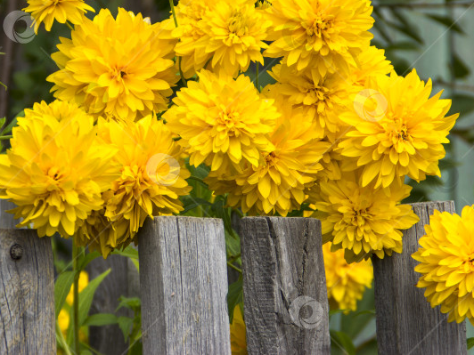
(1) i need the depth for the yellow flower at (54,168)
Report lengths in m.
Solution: Approximately 0.699 m
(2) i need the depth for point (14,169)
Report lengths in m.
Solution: Approximately 0.700 m
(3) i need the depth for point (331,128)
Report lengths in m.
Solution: Approximately 0.799 m
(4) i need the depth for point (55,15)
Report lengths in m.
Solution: Approximately 0.816 m
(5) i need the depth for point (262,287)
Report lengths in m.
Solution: Approximately 0.807 m
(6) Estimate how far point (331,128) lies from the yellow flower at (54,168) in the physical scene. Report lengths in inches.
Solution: Approximately 8.7 in
